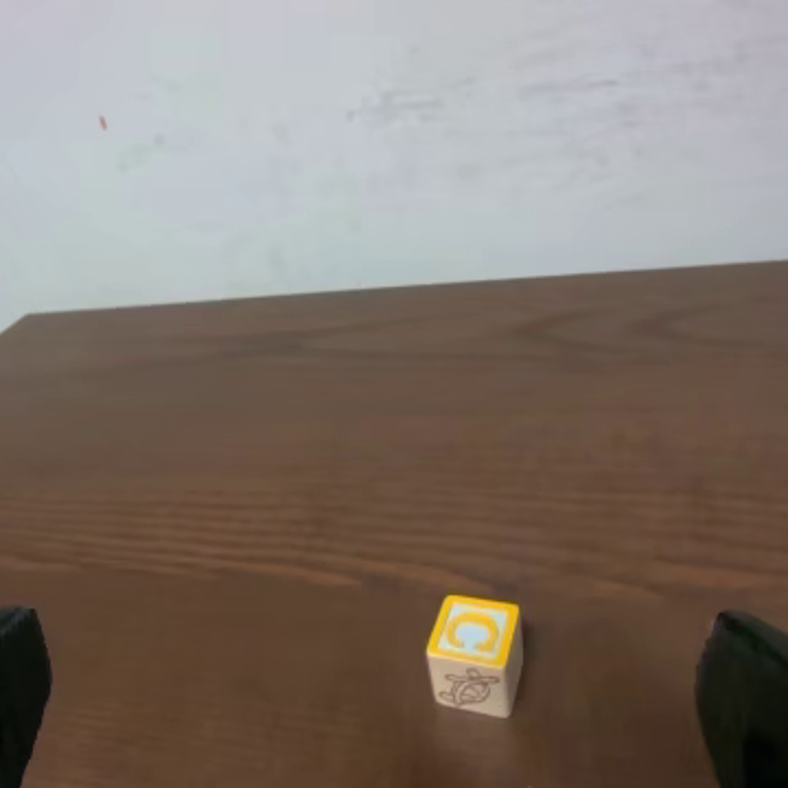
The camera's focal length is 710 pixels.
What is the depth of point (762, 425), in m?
0.384
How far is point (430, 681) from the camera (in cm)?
28.3
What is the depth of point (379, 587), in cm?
33.2
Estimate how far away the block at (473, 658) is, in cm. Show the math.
Real size ≈ 4.1 cm
Endpoints: (464, 710), (485, 600)
Size in pixels = √((485 - 464)² + (710 - 600)²) = 112 px
Distance from the camera = focal length × real size / size in pixels = 710 × 4.1 / 112 = 26.0 cm
